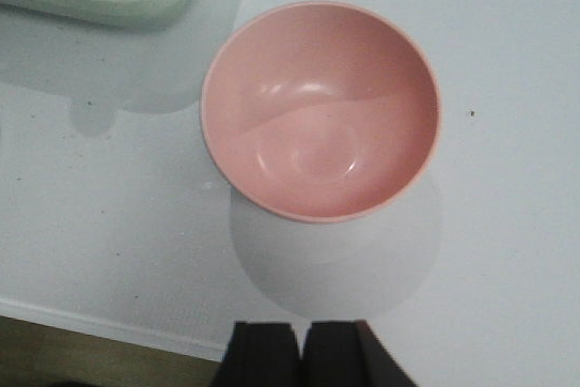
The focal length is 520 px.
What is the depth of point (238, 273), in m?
0.327
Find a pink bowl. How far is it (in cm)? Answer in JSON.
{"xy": [322, 101], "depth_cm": 34.7}
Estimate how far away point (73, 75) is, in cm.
35.9
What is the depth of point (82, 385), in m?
1.052
